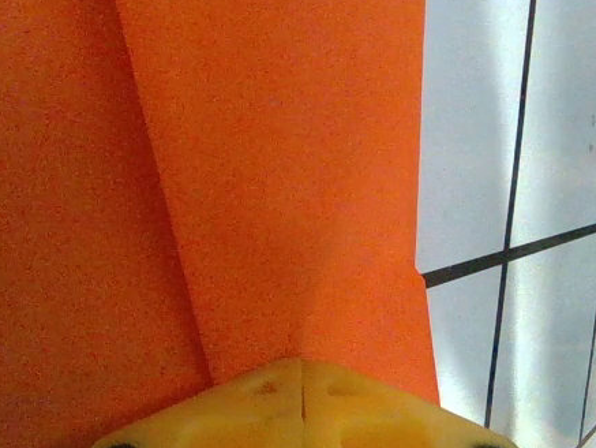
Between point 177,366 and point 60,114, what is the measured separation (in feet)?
0.13

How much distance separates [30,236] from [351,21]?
0.197ft

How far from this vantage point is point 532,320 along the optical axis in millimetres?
180

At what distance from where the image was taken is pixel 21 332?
0.06 metres

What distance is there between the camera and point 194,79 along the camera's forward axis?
7.0 centimetres

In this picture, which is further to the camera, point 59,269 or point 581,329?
point 581,329

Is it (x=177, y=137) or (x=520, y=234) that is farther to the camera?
(x=520, y=234)

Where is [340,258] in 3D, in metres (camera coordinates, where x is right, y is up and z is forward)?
(0.007, -0.006, 0.097)

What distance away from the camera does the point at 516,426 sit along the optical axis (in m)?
0.18

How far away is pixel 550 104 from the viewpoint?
0.534ft

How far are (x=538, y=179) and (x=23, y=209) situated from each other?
0.15 meters

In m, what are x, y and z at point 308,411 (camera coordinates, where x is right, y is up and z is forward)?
(0.001, -0.025, 0.074)

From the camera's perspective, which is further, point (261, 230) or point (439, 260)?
point (439, 260)

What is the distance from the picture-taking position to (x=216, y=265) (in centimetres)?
7.8

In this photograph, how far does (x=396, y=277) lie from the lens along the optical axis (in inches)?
4.39

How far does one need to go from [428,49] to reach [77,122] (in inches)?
3.05

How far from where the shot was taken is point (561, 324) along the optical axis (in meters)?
0.20

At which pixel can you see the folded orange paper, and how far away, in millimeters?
(263, 135), 80 millimeters
